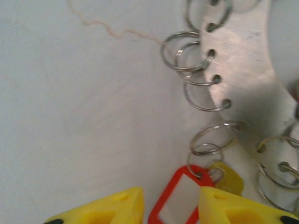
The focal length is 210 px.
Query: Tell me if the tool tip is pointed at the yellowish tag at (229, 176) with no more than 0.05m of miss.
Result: yes
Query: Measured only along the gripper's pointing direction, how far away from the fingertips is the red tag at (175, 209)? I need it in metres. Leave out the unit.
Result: 0.008
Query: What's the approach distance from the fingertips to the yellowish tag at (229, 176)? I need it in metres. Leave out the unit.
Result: 0.007
